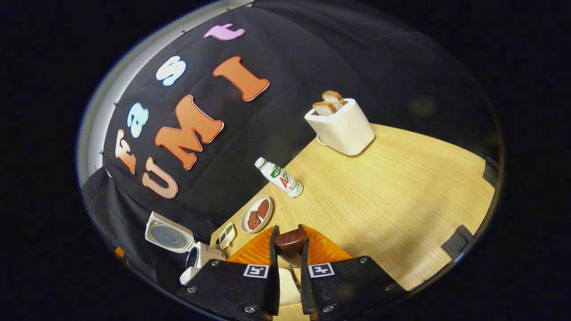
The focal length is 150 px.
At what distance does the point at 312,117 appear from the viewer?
404 millimetres

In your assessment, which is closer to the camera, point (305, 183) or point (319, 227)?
point (319, 227)

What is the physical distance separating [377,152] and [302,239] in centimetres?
34.1

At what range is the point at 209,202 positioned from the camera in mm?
796

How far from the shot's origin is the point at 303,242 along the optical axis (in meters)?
0.098

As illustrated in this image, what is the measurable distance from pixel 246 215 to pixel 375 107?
1036mm

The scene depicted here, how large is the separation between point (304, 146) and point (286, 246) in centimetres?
70.9

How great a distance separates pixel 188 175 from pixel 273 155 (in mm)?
529

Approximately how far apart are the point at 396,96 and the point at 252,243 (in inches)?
34.62

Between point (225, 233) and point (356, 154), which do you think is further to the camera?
point (225, 233)

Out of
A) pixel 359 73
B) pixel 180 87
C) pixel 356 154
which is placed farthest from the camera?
pixel 359 73

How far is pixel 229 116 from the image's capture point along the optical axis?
62.1 cm

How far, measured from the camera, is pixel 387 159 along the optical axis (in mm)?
288

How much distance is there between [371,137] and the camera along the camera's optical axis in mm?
344

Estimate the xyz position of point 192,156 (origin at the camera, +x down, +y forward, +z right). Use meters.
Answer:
(-0.042, 0.656, -0.507)

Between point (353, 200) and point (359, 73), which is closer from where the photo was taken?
point (353, 200)

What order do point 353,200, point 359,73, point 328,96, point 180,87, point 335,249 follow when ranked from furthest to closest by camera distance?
1. point 359,73
2. point 180,87
3. point 328,96
4. point 353,200
5. point 335,249

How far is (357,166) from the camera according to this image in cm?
35.4

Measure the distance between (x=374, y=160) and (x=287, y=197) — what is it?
0.329 m

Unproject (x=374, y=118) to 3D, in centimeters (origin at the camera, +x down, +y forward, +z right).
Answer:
(-34.2, 77.9, 59.0)

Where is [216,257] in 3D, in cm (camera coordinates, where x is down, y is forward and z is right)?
(44.3, 41.5, -29.3)

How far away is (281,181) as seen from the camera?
42.1cm

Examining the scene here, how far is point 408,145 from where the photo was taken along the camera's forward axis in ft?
0.823
